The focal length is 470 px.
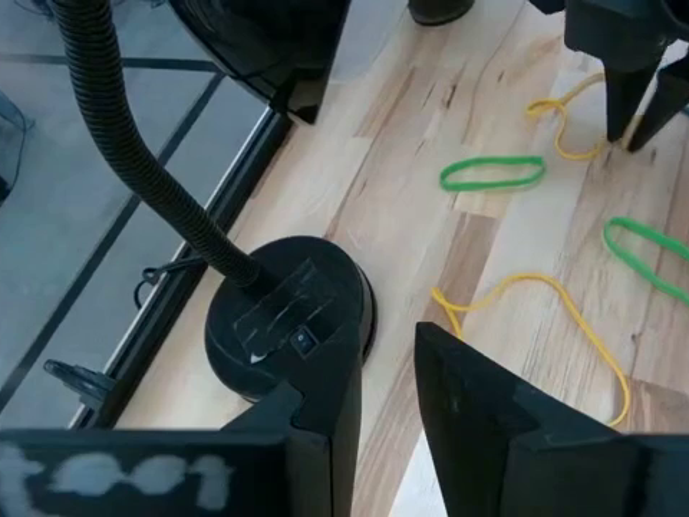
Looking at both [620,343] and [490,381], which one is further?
[620,343]

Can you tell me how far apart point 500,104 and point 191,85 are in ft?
7.00

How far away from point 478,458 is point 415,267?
274 millimetres

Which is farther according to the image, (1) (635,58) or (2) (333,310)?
(2) (333,310)

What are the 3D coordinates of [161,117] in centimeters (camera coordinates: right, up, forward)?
(-85.4, 66.0, 217.7)

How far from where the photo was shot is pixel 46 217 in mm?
2035

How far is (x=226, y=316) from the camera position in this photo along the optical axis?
13.12 inches

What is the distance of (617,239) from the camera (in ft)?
0.97

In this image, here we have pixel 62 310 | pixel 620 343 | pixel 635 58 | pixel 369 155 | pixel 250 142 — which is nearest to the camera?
pixel 635 58

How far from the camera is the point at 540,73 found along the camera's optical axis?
38.5 cm

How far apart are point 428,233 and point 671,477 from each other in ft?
1.04

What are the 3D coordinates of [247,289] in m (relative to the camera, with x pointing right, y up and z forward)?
(-0.070, -0.023, 0.338)

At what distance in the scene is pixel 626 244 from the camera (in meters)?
0.29

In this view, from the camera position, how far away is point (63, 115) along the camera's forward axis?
2437 millimetres

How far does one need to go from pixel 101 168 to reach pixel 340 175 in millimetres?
2017

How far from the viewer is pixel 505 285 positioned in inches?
12.09

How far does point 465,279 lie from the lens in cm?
32.0
